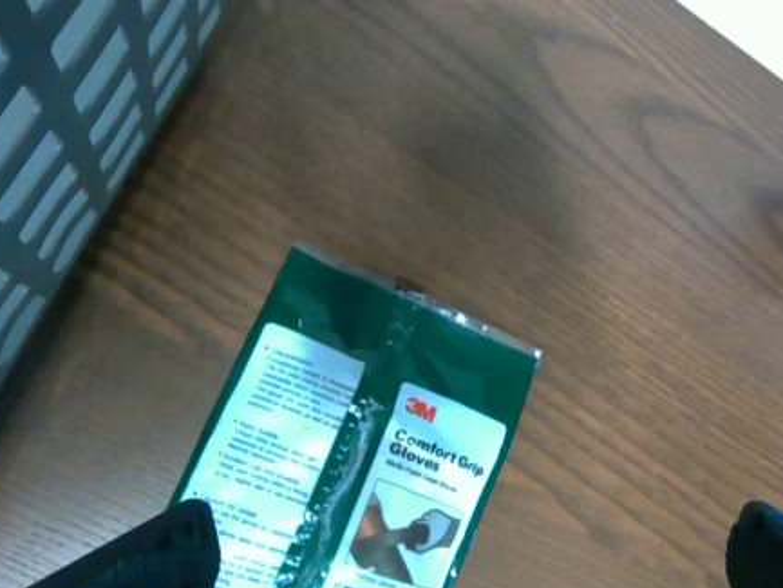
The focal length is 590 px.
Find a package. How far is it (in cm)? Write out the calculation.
Position in the image: (358, 436)
Opposite edges: (204, 428), (472, 536)
Apparent size = √((472 − 204)² + (536 − 428)²) = 289 px
Real size ≈ 13.5 cm
Distance from the camera = focal length × real size ÷ apparent size = 590 × 13.5 ÷ 289 = 27.6 cm
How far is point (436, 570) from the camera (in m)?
0.28
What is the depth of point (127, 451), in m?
0.25
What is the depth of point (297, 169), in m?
0.30
